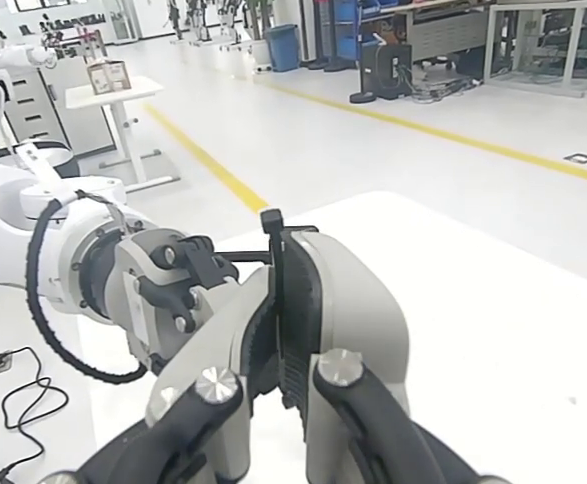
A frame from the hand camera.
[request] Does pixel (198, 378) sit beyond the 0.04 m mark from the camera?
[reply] yep
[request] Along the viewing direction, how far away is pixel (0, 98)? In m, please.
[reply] 2.61
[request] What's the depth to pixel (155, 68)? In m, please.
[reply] 5.77
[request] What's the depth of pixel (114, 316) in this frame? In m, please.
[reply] 0.25
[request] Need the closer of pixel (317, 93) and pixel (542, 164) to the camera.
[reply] pixel (542, 164)
